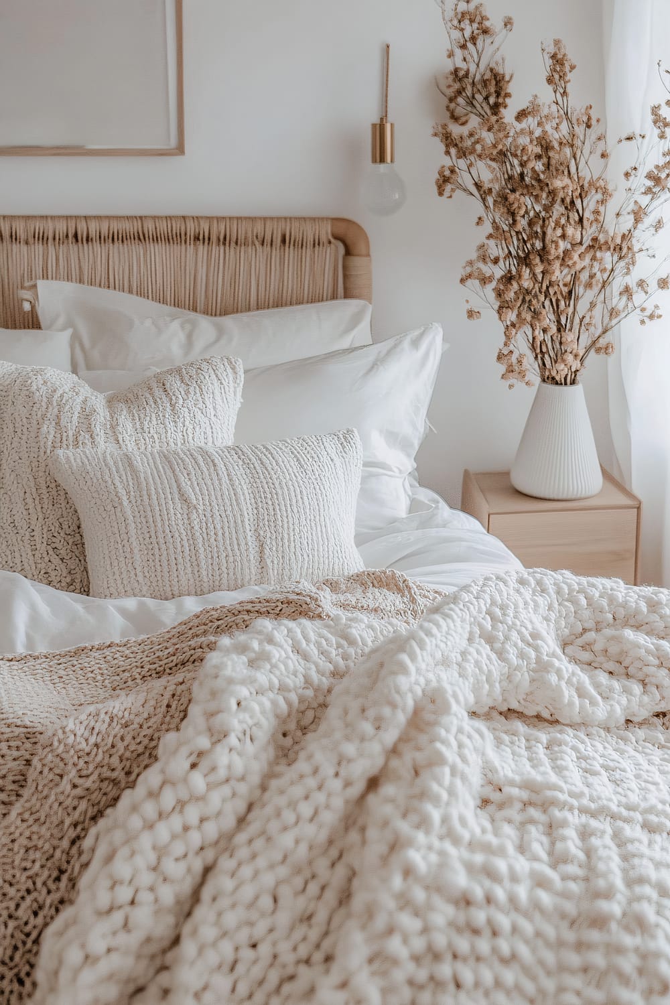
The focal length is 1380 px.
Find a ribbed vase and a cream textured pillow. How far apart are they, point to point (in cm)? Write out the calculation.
Ribbed vase: at (557, 447), depth ≈ 284.7 cm
Cream textured pillow: at (214, 514), depth ≈ 214.4 cm
Offset across the image ≈ 66.0 cm
Depth offset = 284.7 - 214.4 = 70.3 cm
Distance = sqrt(offset across the image^2 + depth offset^2) = sqrt(66.0^2 + 70.3^2) = 96.4 cm
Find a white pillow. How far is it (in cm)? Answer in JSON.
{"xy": [194, 333], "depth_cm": 276.3}
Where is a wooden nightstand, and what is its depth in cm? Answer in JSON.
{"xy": [559, 524], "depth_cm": 282.6}
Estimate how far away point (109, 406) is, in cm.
231.1
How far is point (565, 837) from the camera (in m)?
1.58
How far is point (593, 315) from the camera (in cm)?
298.0
